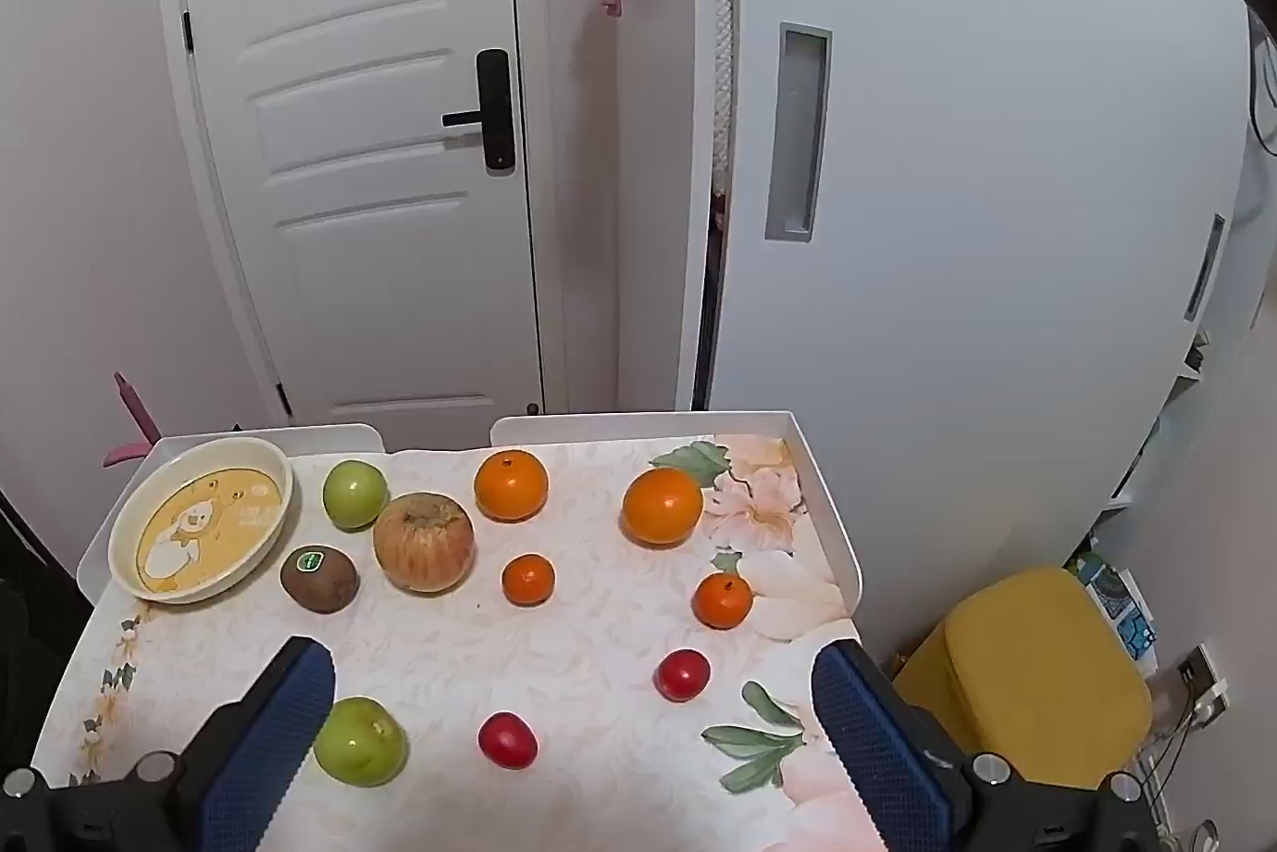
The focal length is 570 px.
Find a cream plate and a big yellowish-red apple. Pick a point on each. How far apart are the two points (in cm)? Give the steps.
Cream plate: at (133, 533), depth: about 43.6 cm
Big yellowish-red apple: at (425, 543), depth: about 37.1 cm
Difference in the image plane: about 33.3 cm
Depth difference = 43.6 - 37.1 = 6.5 cm
Total distance = sqrt(difference in the image plane^2 + depth difference^2) = sqrt(33.3^2 + 6.5^2) = 33.9 cm
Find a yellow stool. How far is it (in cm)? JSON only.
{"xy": [1040, 668], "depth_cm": 60.5}
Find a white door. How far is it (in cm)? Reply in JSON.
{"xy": [383, 223], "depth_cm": 115.5}
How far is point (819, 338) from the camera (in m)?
0.503
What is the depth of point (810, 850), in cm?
26.9
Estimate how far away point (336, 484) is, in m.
0.435
